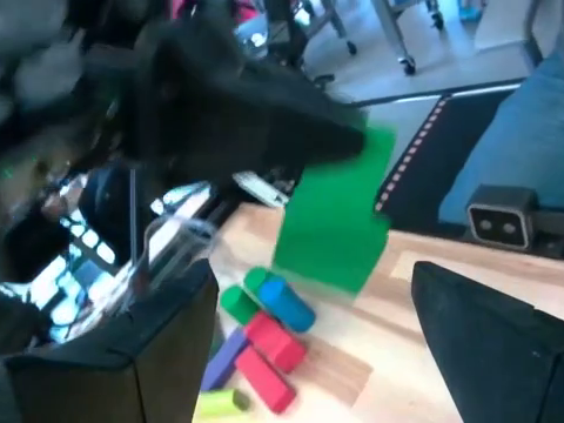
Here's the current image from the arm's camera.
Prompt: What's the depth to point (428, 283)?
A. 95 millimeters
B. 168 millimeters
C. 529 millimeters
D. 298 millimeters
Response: A

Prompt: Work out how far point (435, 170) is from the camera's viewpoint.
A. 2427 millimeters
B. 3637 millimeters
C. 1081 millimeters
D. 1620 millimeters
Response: D

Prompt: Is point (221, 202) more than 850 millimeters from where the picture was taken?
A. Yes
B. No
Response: B

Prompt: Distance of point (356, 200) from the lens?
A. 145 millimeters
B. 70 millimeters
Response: A

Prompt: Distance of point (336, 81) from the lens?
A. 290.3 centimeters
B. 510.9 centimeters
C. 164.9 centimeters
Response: A

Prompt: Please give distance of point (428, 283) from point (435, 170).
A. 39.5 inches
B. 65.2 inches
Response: B

